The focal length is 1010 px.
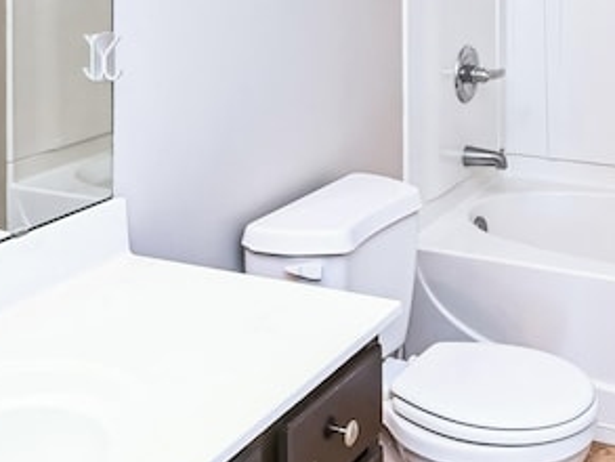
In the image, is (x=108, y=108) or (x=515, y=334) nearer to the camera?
(x=108, y=108)

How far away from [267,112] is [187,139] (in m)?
0.27

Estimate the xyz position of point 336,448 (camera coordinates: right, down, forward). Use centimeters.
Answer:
(4, 28, 134)

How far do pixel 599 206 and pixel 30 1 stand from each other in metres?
2.13

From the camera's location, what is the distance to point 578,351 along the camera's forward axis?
2.63 m

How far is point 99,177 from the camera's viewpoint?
5.69 feet

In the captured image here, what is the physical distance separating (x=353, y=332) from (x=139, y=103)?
0.65 meters

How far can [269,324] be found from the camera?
4.62 ft

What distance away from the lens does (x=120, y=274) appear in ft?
5.42

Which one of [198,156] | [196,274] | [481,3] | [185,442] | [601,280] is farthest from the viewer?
[481,3]

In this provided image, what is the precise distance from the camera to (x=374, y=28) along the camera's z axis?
2.51 meters

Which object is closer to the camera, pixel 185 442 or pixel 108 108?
pixel 185 442

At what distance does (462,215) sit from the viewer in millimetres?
2995

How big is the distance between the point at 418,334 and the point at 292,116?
2.92 ft

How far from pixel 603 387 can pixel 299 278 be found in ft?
3.47

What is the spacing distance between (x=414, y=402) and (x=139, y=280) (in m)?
0.65

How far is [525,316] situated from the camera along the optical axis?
2.68 meters

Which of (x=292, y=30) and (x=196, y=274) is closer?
(x=196, y=274)

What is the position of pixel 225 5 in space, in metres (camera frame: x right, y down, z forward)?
(-0.16, -0.44, 1.96)

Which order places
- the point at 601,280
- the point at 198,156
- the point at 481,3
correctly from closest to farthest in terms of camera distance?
the point at 198,156 < the point at 601,280 < the point at 481,3

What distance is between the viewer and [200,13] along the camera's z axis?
1896 mm

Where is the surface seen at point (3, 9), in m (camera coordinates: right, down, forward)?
(-0.44, -0.33, 1.54)

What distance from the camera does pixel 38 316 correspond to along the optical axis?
1493 millimetres
